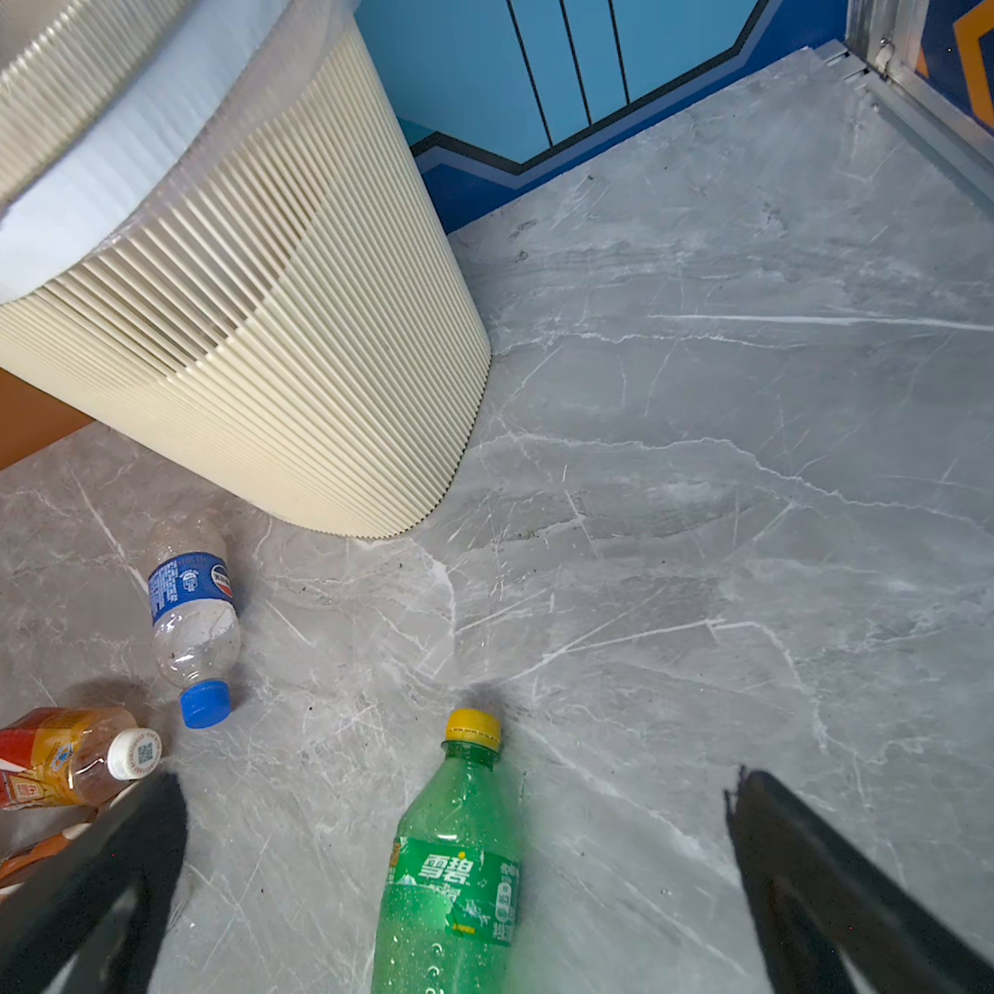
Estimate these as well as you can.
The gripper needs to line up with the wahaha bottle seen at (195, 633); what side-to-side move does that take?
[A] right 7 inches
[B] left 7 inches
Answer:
B
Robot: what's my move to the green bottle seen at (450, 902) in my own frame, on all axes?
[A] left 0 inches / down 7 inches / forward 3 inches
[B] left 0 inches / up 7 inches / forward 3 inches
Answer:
A
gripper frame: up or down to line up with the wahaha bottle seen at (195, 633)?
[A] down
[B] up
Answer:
A
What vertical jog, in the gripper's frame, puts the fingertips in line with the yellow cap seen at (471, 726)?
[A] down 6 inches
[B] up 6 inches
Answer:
A
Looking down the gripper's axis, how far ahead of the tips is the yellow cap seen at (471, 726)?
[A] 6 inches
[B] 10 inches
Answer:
A
